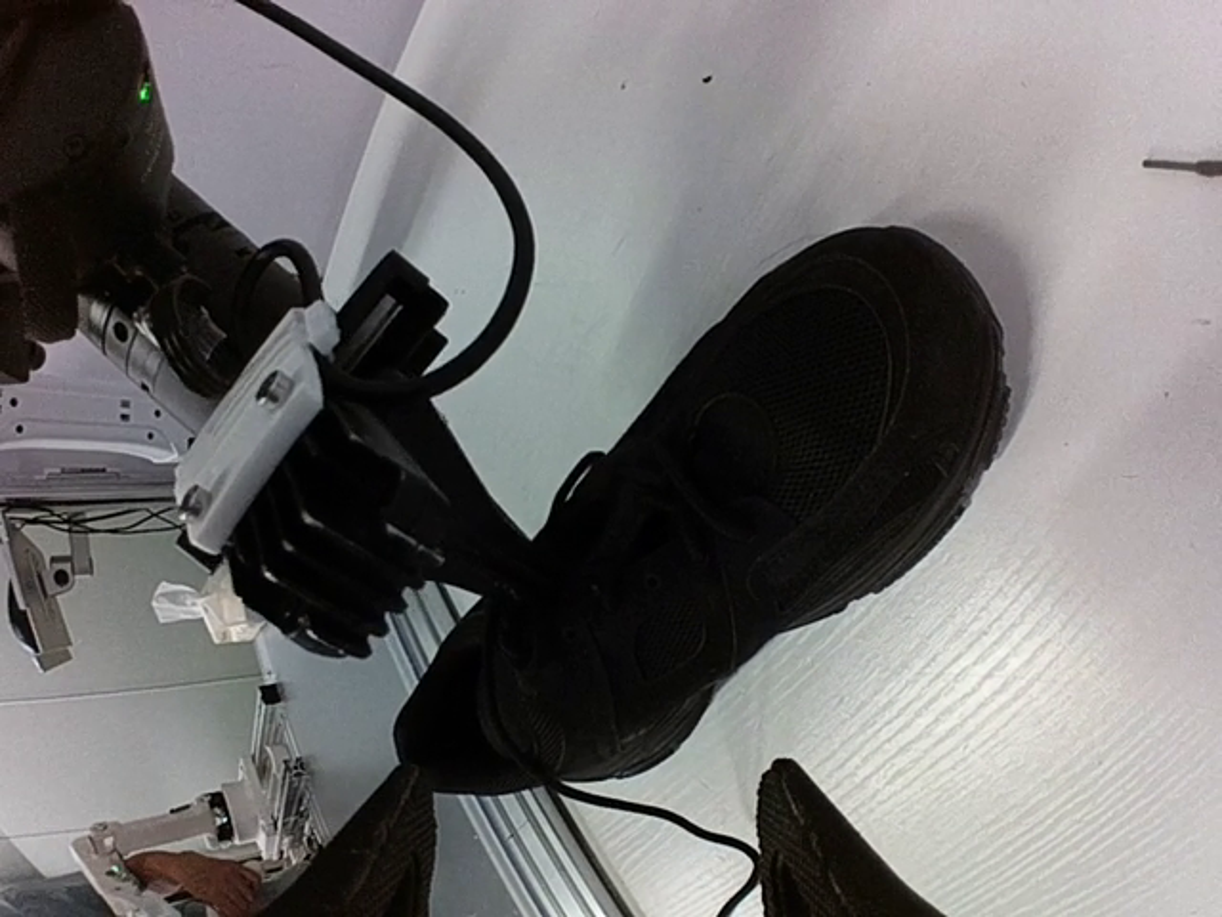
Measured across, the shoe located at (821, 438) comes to 3.2 inches.
